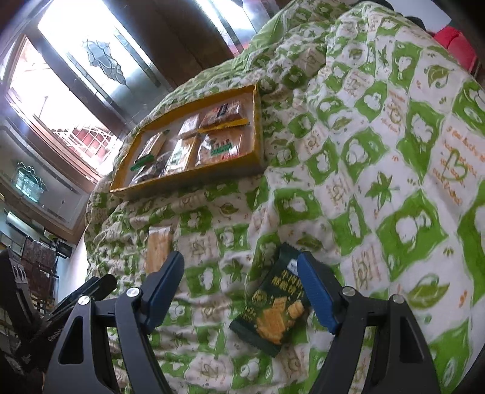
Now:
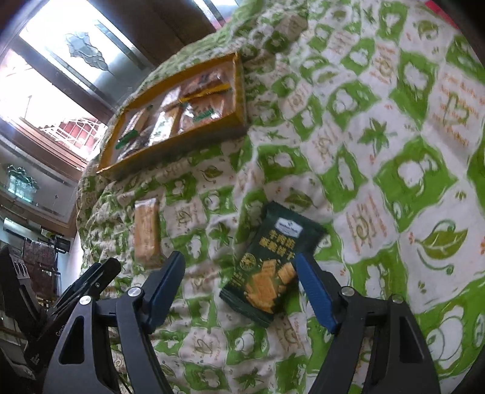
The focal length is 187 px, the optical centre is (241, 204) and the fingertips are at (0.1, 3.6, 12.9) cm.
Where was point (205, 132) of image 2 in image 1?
[222, 168]
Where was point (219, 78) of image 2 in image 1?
[238, 111]
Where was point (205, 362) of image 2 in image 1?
[210, 385]
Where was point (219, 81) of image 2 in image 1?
[238, 116]
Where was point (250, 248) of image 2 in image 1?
[262, 285]
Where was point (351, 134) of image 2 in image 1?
[360, 187]
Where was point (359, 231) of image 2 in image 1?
[360, 274]
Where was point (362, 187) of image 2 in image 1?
[366, 237]
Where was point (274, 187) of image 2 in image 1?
[287, 229]
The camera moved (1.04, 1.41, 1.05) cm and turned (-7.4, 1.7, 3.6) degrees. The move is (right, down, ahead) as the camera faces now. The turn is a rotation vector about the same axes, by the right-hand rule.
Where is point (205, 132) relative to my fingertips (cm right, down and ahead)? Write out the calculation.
In image 1: (222, 168)
Lens distortion: too large to triangulate
Depth: about 20.1 cm
Right of the camera: about -4.2 cm
Down from the camera: about -8.2 cm
Offset = (right, down, depth) - fingertips = (-4.2, -8.2, 20.1) - (0.1, 3.6, 12.9) = (-4.3, -11.8, 7.2) cm
If I closed now, would that point be between the fingertips? no
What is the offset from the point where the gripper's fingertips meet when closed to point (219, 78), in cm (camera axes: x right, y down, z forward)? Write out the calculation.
In image 1: (238, 111)
Lens distortion: too large to triangulate
Depth: about 22.3 cm
Right of the camera: about -3.2 cm
Down from the camera: about -18.2 cm
Offset = (right, down, depth) - fingertips = (-3.2, -18.2, 22.3) - (0.1, 3.6, 12.9) = (-3.3, -21.8, 9.4) cm
If I closed now, would that point be between the fingertips? no
